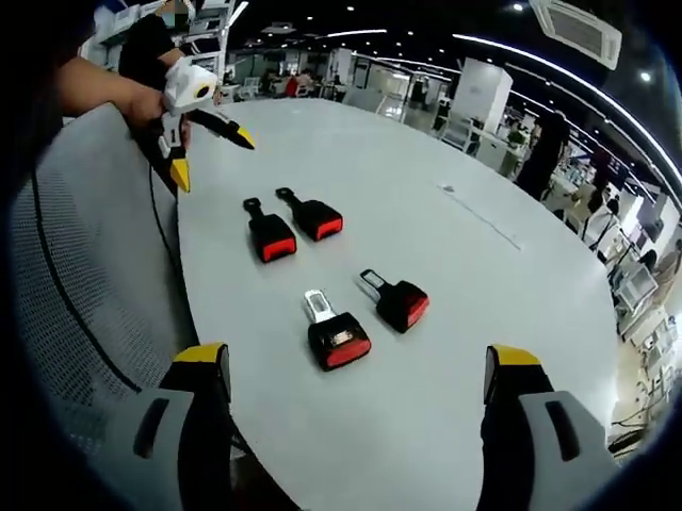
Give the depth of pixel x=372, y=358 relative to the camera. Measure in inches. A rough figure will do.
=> about 8 in
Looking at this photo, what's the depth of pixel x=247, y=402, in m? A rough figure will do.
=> about 0.16 m
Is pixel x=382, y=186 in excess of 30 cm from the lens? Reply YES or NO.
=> YES
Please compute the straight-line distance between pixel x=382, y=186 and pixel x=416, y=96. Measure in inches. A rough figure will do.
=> about 182 in
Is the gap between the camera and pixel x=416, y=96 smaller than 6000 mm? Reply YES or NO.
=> YES
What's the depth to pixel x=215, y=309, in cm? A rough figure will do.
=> about 22 cm
